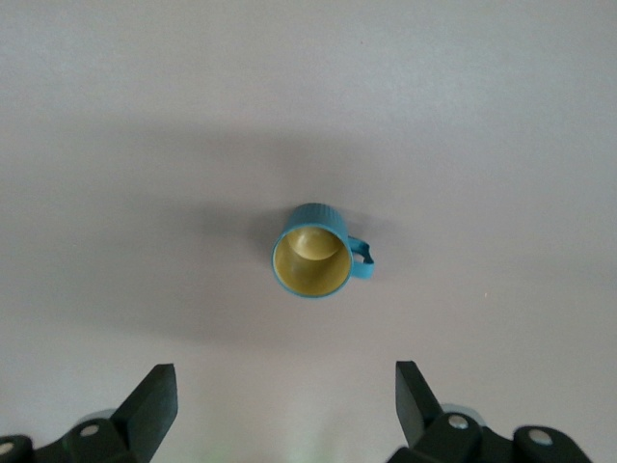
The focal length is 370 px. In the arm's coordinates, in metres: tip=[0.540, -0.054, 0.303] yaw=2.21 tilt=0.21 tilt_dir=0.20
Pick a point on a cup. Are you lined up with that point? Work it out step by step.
Cup: at (313, 262)
Spot straight below the gripper: (318, 223)
Gap right in the image: about -0.009 m
Gap up in the image: about -0.067 m
Image right, in the arm's axes = (cos(yaw), sin(yaw)) = (cos(2.21), sin(2.21)) = (-0.597, 0.803)
Image up, in the arm's axes = (-sin(yaw), cos(yaw)) = (-0.803, -0.597)
Move = gap right * image right + gap up * image up = -0.009 * (-0.597, 0.803) + (-0.067) * (-0.803, -0.597) = (0.059, 0.033) m
New position = tip + move = (0.540, -0.054) + (0.059, 0.033) = (0.599, -0.021) m
Length of the move = sqrt(0.059^2 + 0.033^2) = 0.068 m
Lined up (within 0.02 m)? 0.068 >= 0.02, so no
